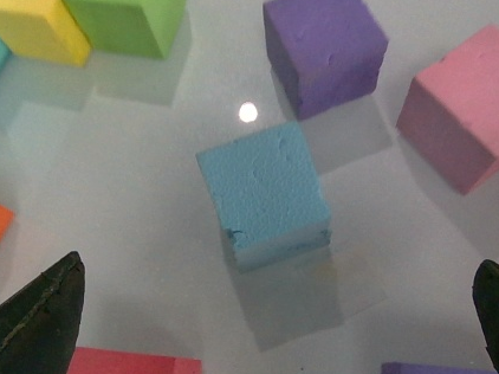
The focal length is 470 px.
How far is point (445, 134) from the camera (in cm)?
26.8
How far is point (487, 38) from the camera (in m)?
0.269
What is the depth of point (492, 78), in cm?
25.6
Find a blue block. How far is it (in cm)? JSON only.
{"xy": [261, 180], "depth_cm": 24.4}
